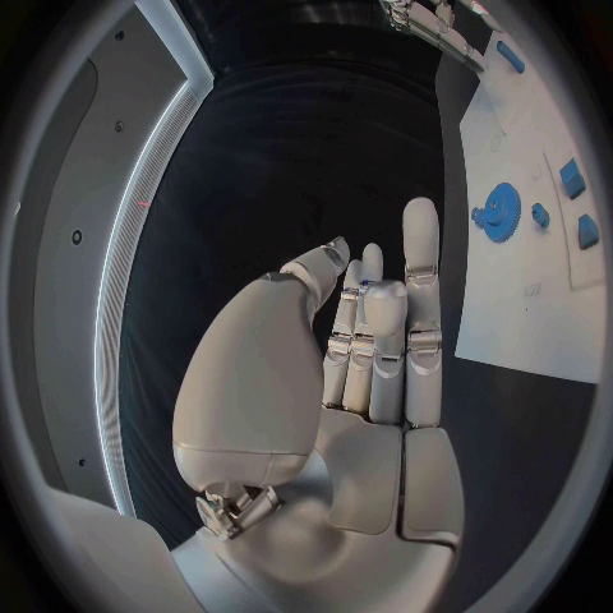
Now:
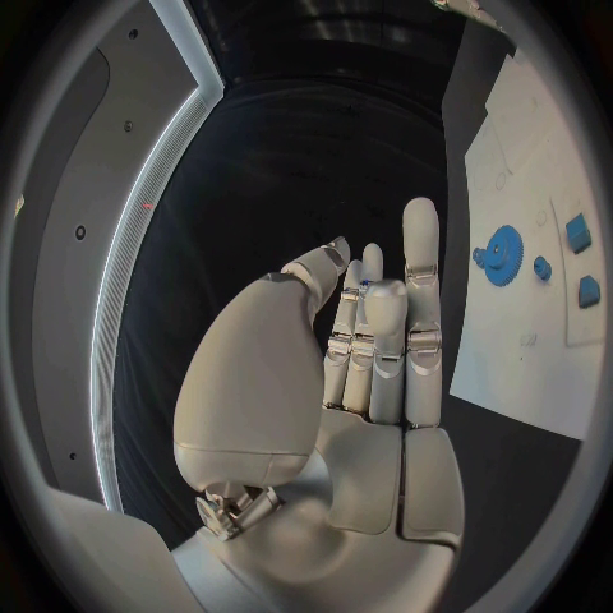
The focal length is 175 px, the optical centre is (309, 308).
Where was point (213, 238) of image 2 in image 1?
[211, 227]
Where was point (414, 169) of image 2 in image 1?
[409, 146]
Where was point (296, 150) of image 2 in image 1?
[291, 134]
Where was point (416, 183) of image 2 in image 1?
[413, 161]
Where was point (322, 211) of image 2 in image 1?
[319, 191]
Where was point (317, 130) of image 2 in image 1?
[310, 114]
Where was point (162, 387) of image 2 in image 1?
[166, 382]
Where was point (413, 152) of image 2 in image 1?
[407, 130]
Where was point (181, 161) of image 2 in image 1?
[175, 156]
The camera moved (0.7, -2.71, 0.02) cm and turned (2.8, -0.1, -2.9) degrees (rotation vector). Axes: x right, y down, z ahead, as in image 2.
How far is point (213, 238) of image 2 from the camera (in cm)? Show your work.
Match in image 1: (211, 227)
Lens distortion: too large to triangulate
Depth by eye ≈ 72.8 cm
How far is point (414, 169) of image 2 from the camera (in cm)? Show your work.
Match in image 1: (409, 146)
Lens distortion: too large to triangulate
Depth by eye ≈ 53.4 cm
